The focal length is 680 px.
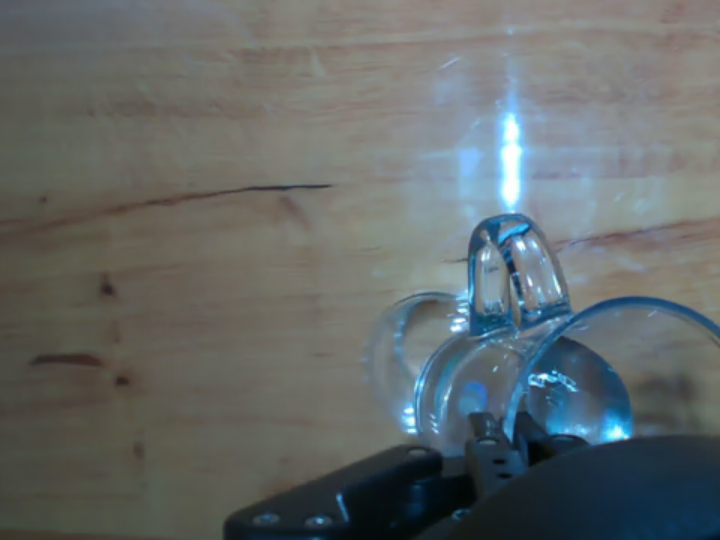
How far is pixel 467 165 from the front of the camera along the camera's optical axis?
0.49 metres

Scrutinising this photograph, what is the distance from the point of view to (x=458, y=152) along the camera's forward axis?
19.21 inches

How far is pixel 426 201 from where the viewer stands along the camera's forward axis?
0.49m

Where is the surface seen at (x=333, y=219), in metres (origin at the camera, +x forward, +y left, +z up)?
(0.507, 0.020, 0.038)

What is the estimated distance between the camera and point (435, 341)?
1.615ft

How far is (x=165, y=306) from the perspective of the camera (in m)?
0.54

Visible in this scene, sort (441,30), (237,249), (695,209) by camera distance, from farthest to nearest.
(237,249), (441,30), (695,209)

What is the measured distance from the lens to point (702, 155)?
455 mm

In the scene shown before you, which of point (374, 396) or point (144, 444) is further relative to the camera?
point (144, 444)

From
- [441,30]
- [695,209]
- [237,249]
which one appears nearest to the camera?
[695,209]

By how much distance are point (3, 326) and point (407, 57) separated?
1.265 feet

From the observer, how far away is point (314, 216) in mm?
510

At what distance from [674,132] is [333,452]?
333 mm

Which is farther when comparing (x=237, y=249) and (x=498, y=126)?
(x=237, y=249)

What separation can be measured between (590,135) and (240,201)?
260 mm

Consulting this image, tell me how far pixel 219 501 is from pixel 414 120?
0.33m

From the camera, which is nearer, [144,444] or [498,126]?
[498,126]

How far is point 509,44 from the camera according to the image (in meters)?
0.48

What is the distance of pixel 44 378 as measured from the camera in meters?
0.56

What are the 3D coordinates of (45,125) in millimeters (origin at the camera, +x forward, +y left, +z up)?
(552, 249, 115)

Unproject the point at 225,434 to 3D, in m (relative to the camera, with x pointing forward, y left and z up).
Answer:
(0.527, 0.103, -0.126)

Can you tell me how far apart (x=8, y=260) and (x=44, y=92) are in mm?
137

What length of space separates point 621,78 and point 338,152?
20.6 centimetres
